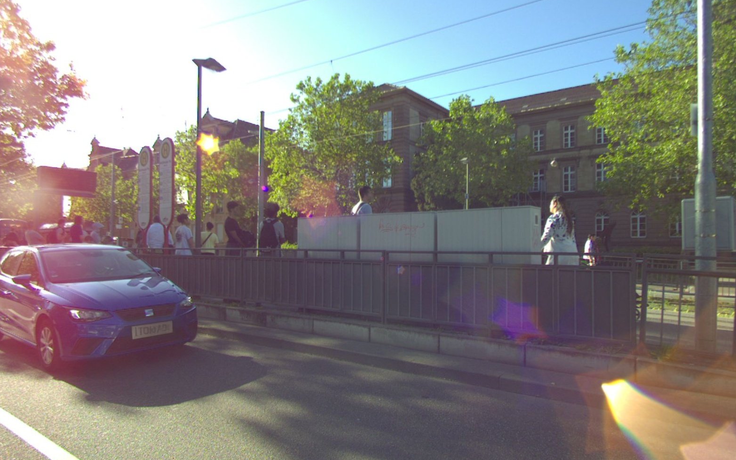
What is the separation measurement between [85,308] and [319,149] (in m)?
31.3

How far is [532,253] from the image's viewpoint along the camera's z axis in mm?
5103

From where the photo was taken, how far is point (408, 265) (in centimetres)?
589

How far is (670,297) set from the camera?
433 cm

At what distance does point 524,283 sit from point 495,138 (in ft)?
87.0

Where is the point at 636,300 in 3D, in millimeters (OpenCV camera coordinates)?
(2509, 639, 4454)

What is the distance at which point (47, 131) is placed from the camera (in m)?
22.1

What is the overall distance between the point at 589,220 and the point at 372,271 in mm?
47492

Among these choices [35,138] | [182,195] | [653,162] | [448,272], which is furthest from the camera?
[182,195]

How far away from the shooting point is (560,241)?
6.35m

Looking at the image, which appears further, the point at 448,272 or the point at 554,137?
the point at 554,137

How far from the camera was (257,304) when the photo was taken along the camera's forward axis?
303 inches

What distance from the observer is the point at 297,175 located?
38.4 meters

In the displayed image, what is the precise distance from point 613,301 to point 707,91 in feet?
6.76

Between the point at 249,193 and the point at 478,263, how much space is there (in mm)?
51744

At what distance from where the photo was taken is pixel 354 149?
3968 cm

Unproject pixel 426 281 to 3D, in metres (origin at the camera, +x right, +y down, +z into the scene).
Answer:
(0.72, 0.60, 5.74)

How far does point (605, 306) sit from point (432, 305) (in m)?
1.87

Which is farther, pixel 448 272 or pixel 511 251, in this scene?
pixel 448 272

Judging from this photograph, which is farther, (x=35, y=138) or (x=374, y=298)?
(x=35, y=138)

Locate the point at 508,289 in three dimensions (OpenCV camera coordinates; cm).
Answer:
(152, 63, 512)

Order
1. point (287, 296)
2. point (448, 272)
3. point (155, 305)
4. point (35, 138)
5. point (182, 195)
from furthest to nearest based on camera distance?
1. point (182, 195)
2. point (35, 138)
3. point (287, 296)
4. point (155, 305)
5. point (448, 272)

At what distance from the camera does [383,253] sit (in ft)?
20.5
